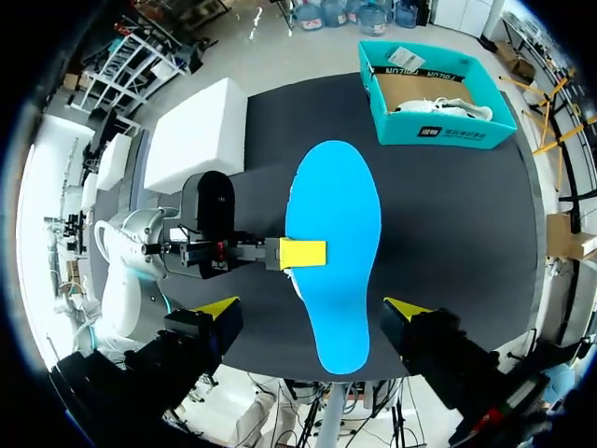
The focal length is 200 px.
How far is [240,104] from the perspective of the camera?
0.514 metres

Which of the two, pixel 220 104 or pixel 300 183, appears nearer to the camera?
pixel 300 183

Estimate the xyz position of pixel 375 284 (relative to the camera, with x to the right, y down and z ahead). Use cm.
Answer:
(15.7, 13.6, 46.2)

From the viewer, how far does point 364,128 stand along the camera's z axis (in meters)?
0.480

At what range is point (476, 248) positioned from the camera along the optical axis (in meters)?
0.402

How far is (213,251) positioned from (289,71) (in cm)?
199.6

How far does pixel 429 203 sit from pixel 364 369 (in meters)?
0.499

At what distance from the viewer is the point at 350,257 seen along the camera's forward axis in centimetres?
17.1

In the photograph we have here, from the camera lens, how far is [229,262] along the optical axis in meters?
0.168

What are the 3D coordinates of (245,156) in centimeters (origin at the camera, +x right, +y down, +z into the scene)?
(-20.8, -22.9, 55.5)

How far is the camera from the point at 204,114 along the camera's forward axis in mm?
438

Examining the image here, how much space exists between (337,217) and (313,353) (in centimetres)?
48.3

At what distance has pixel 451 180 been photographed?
1.390 feet

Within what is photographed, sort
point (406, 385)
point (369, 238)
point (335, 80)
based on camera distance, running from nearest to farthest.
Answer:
point (369, 238), point (335, 80), point (406, 385)

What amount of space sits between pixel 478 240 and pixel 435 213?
164mm

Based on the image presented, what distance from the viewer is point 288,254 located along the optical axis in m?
0.159

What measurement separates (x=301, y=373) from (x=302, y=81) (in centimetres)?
95.3

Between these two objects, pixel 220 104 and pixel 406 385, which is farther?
pixel 406 385

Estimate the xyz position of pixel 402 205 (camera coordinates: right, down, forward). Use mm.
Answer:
(226, -60, 455)

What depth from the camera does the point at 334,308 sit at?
0.577ft

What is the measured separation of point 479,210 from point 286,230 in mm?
545

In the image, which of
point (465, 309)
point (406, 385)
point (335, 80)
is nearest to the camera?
point (465, 309)

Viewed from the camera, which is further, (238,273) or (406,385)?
(406,385)
